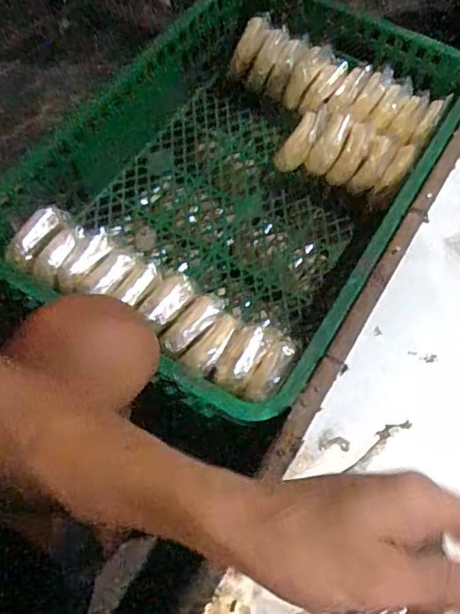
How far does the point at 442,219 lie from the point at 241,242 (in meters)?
0.297

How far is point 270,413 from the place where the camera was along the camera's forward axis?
50.2 cm

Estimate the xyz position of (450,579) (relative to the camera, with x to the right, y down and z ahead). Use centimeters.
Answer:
(9.1, 11.1, 21.3)

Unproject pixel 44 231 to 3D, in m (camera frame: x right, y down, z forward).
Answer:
(-0.219, -0.091, 0.652)

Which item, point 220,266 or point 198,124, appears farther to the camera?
point 198,124

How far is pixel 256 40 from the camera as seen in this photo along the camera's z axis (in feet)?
2.641

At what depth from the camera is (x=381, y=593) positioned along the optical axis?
213 millimetres

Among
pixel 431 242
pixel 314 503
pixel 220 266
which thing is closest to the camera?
pixel 314 503

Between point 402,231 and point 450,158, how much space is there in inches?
5.47

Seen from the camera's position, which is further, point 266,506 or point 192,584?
point 192,584

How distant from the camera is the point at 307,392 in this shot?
0.499 metres

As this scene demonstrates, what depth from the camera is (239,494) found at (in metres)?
0.245

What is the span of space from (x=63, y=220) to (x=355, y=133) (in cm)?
40.4

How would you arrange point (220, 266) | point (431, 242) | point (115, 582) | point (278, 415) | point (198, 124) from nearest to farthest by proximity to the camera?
point (115, 582) → point (278, 415) → point (431, 242) → point (220, 266) → point (198, 124)

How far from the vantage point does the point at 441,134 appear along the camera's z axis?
68.3cm

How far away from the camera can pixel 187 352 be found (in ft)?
1.924

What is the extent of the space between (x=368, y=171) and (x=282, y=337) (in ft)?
0.995

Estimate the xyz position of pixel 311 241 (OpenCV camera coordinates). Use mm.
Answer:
(121, -97, 774)

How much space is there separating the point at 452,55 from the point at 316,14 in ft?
0.776

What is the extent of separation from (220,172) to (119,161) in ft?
0.500

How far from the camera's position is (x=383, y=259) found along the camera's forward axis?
56.4 cm

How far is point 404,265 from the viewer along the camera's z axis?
0.558m
